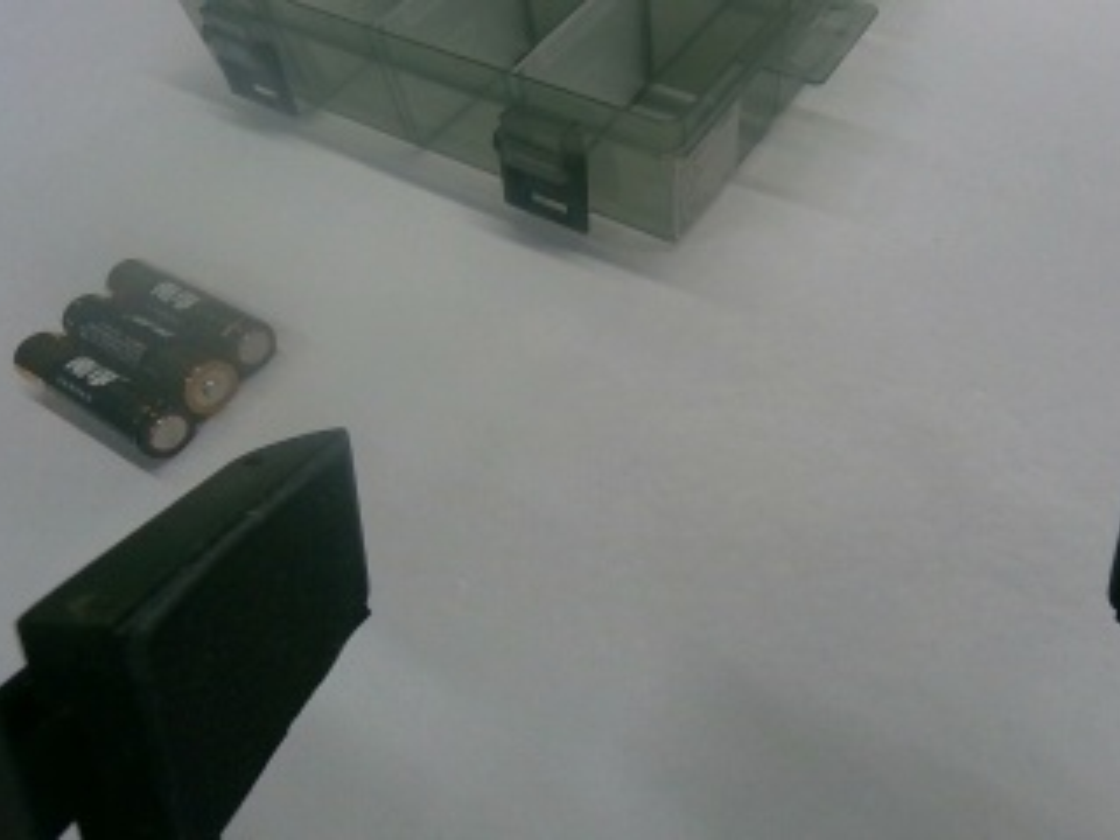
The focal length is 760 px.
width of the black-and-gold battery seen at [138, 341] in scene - 0.5 inches
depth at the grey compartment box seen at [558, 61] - 8.2 inches
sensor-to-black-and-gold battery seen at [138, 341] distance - 7.4 inches
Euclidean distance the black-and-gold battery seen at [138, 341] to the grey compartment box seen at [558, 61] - 5.1 inches
